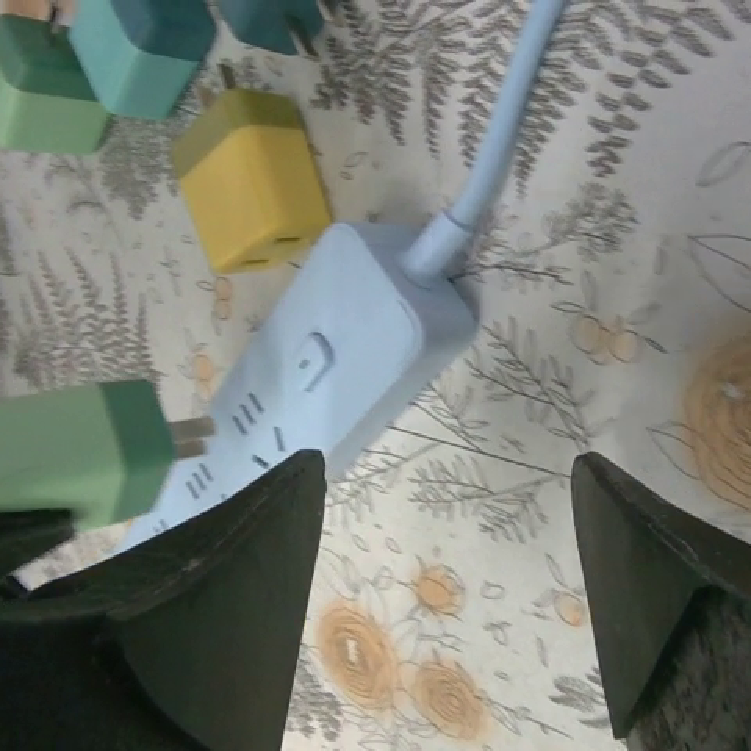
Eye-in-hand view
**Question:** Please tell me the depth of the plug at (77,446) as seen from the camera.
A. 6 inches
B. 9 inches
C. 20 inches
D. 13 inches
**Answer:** A.

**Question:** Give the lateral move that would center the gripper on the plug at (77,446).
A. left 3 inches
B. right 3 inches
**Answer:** A.

